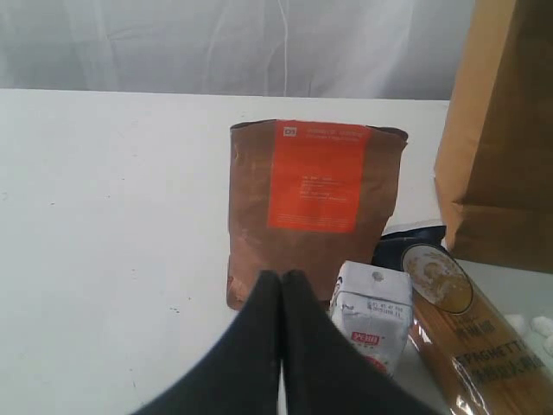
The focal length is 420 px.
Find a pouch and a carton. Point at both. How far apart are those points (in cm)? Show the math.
Pouch: pixel (314, 203), depth ≈ 31.0 cm
Carton: pixel (371, 315), depth ≈ 25.2 cm
Gap across the image ≈ 7.0 cm
Depth gap = 31.0 - 25.2 = 5.8 cm
Distance = √(gap across the image² + depth gap²) = √(7.0² + 5.8²) = 9.1 cm
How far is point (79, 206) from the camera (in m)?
0.473
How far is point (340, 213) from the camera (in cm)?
31.3
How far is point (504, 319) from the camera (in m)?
0.346
